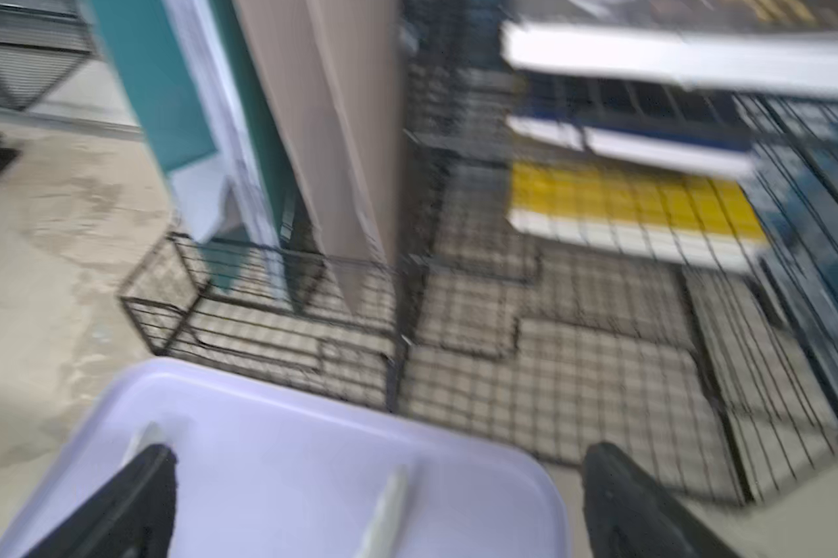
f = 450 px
Work out how far the lilac tray @ (288, 459) is from the camera's viewpoint.
a. 140 mm
b. 292 mm
c. 67 mm
b
can u tell if the lilac tray @ (288, 459) is left or right of gripper
a. right
b. left
b
